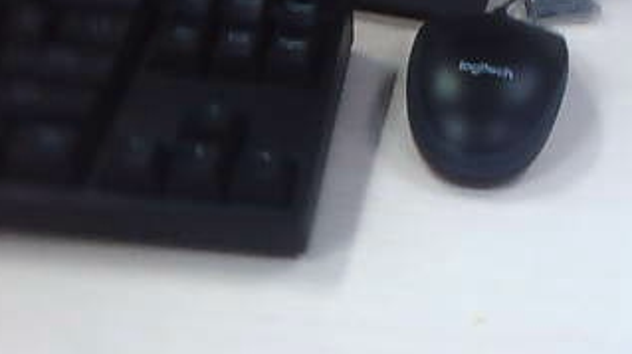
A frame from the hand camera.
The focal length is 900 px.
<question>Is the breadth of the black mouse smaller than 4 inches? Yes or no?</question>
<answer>Yes</answer>
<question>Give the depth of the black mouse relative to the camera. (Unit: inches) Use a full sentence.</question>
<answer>The black mouse is at a depth of 12.7 inches.</answer>
